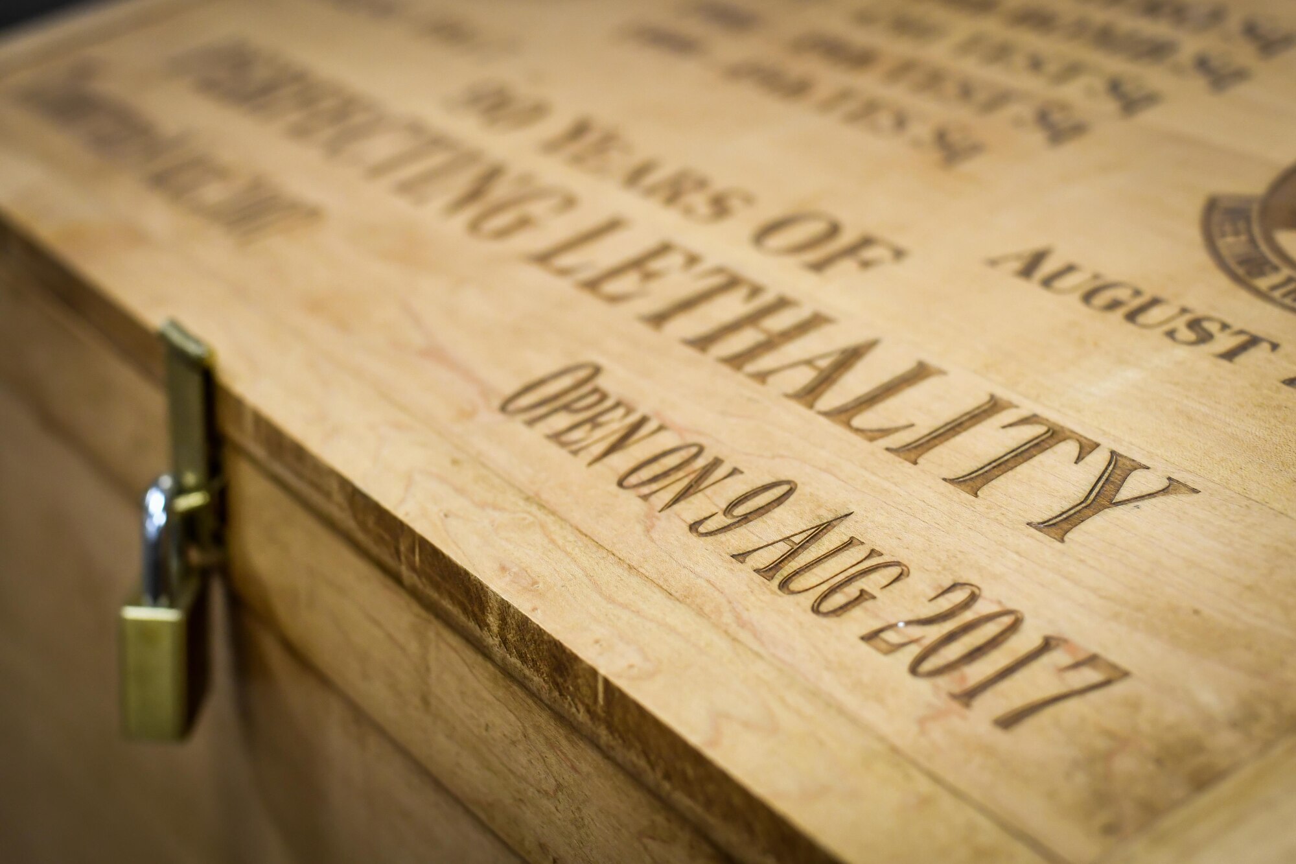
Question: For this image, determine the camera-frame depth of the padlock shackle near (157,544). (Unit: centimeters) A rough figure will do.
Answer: Close to 48 centimeters.

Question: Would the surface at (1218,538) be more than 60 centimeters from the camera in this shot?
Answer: No

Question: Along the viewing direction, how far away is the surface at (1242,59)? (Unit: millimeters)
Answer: The camera is 566 millimeters from the surface at (1242,59).

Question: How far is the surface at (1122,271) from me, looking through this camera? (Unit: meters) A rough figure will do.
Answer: Roughly 0.47 meters from the viewpoint.

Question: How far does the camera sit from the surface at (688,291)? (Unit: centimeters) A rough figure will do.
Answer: Estimated at 48 centimeters.

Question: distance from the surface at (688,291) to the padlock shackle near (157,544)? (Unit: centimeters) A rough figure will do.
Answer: I'd say 15 centimeters.

